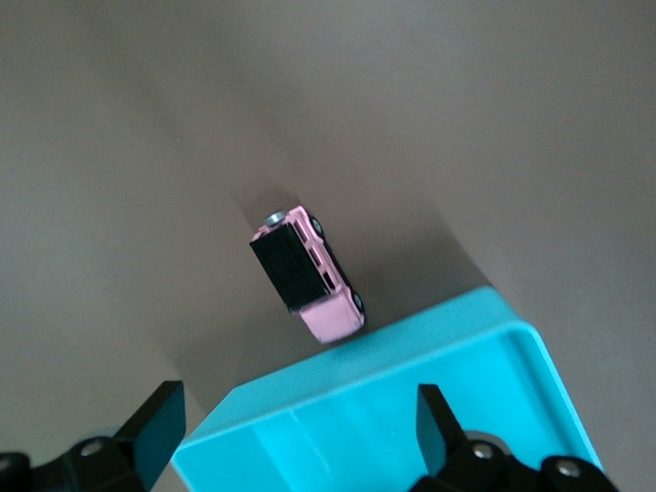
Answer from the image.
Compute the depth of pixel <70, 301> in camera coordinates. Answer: About 17.3 in
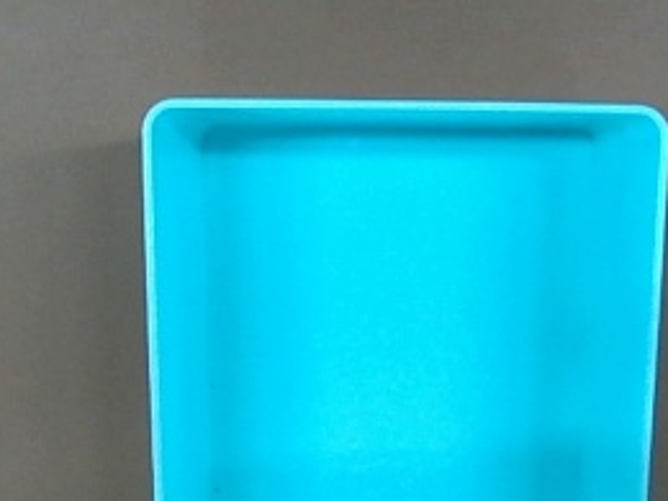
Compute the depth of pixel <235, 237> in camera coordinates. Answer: About 21.9 in
